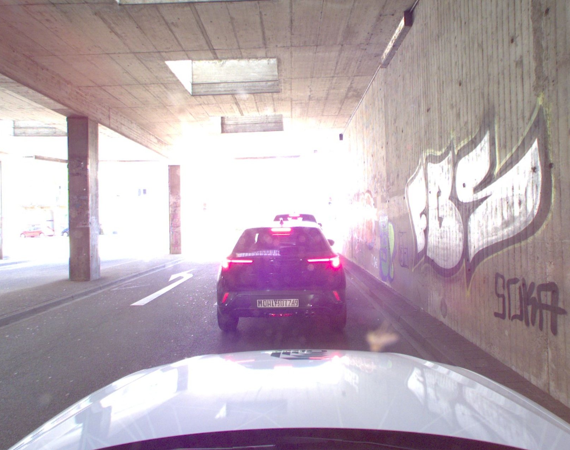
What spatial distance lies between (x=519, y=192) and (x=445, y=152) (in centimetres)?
161

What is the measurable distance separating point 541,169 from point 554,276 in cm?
84

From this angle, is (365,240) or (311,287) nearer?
(311,287)

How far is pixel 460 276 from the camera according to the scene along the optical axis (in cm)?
419

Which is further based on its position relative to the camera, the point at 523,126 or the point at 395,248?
the point at 395,248

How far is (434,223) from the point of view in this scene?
495 centimetres

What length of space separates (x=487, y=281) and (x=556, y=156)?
1.51 m

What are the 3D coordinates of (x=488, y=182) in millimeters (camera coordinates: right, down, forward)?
(2143, -439, 3541)

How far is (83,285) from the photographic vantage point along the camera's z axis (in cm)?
800

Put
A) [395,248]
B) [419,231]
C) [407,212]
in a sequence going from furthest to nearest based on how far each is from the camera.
[395,248] > [407,212] > [419,231]

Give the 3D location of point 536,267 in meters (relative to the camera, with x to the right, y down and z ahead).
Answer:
(2.13, 0.35, 2.85)

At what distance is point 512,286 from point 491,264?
1.24ft

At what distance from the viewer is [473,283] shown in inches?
153

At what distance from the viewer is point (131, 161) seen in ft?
58.6

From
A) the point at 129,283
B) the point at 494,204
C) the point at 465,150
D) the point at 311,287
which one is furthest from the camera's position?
the point at 129,283

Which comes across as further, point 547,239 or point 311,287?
point 311,287

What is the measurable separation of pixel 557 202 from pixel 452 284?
6.55ft

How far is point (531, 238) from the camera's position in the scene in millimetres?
2898

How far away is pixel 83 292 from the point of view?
740 centimetres

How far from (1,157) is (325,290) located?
59.8 ft

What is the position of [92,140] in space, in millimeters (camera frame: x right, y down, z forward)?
(-4862, -2118, 8824)

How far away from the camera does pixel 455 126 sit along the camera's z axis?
420 centimetres

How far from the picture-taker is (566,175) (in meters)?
2.51
